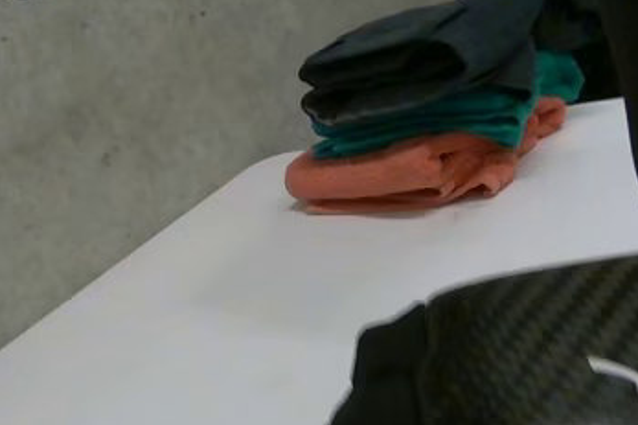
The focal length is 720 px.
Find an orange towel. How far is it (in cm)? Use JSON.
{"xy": [436, 170], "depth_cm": 57.8}
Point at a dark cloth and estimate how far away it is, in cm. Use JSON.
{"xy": [403, 61], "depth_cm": 58.1}
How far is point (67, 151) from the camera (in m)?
0.754
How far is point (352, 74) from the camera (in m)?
0.615
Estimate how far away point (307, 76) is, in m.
0.652
